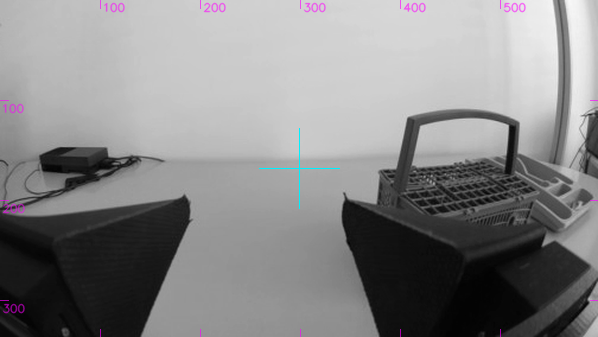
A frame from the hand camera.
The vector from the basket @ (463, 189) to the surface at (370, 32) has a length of 61 cm.
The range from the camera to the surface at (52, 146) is 72 cm.
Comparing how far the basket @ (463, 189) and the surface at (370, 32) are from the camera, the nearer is the basket @ (463, 189).
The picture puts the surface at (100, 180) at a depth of 58 cm.
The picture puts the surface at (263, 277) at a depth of 34 cm.
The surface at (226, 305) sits 28 cm from the camera.
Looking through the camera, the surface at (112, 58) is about 66 cm away.
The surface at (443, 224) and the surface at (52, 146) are 118 cm apart.
